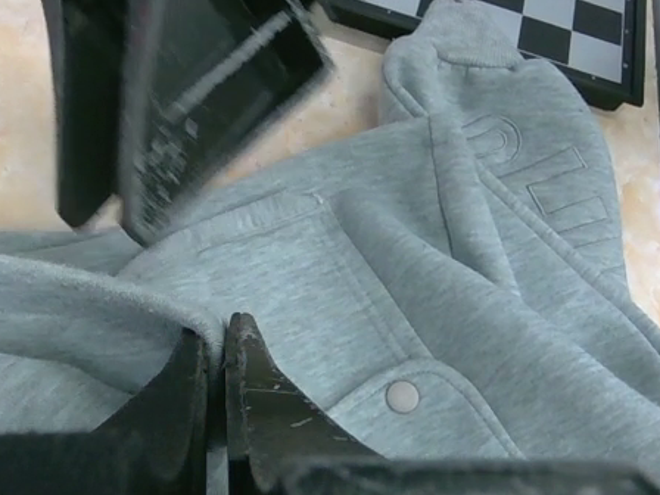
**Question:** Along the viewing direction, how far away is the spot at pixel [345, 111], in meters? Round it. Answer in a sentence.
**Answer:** Measured from the camera, the spot at pixel [345, 111] is 0.42 m away.

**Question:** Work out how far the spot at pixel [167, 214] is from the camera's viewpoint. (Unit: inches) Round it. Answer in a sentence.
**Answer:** The z-distance from the camera to the spot at pixel [167, 214] is 7 in.

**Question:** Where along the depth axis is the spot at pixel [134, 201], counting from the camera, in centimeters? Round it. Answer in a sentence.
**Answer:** The spot at pixel [134, 201] appears at a camera distance of 17 cm.

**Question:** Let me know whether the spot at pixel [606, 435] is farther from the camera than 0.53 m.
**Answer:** No.

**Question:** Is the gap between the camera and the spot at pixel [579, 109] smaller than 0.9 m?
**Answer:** Yes.

